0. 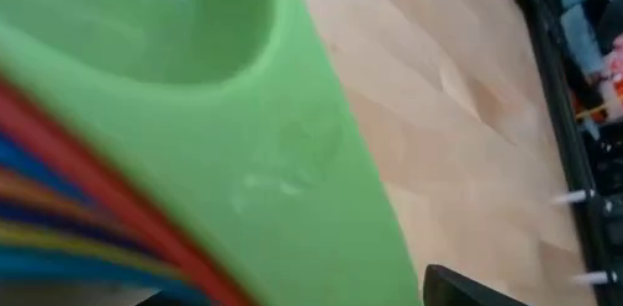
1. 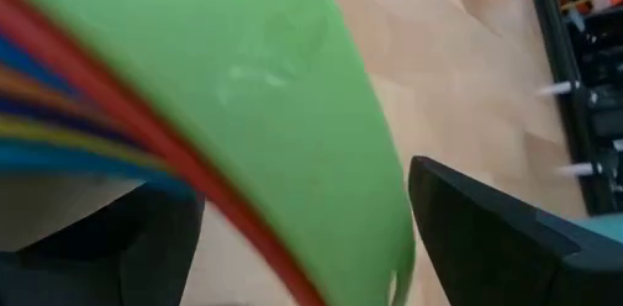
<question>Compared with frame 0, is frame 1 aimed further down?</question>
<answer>yes</answer>
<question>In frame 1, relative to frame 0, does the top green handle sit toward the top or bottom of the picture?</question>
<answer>top</answer>
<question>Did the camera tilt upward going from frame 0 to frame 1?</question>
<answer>no</answer>
